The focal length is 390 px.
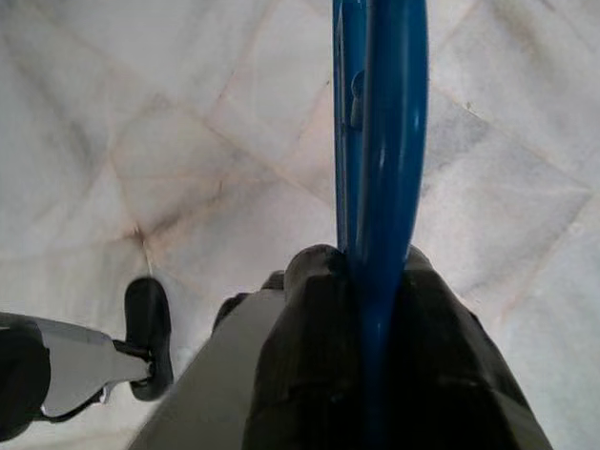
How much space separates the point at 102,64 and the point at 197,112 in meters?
0.185

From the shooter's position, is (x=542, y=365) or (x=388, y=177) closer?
(x=388, y=177)

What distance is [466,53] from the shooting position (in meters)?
0.624

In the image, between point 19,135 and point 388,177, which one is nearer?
point 388,177

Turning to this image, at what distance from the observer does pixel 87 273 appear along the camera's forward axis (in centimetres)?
65.8

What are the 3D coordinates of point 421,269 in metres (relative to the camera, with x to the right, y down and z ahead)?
(0.023, 0.008, 0.073)

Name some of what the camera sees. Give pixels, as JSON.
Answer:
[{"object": "blue hanger", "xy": [382, 119]}]

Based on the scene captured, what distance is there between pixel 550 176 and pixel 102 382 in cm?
71.1

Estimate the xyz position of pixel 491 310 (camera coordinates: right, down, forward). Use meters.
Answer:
(0.313, 0.139, 0.630)

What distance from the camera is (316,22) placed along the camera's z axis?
0.631m

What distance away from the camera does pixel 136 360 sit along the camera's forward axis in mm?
532

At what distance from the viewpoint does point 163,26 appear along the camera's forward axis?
0.640m

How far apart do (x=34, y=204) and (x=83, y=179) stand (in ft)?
0.317

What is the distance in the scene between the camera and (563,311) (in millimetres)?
627

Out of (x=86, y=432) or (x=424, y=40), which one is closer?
(x=424, y=40)

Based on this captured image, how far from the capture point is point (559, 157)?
2.034 ft

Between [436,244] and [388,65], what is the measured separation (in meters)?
0.610

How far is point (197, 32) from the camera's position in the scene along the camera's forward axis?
0.638 metres
